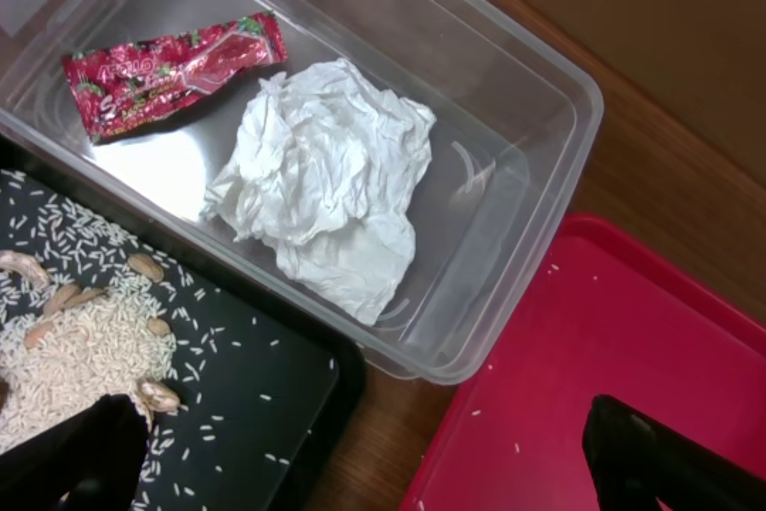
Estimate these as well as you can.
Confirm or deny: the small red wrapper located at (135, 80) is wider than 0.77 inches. yes
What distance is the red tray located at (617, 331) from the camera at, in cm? 34.1 centimetres
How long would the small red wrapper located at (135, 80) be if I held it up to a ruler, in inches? 5.3 inches
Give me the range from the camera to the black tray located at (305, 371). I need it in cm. 29.3 centimetres
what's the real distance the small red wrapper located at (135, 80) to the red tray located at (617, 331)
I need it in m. 0.376 metres
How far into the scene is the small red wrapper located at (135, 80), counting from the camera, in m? 0.288 metres
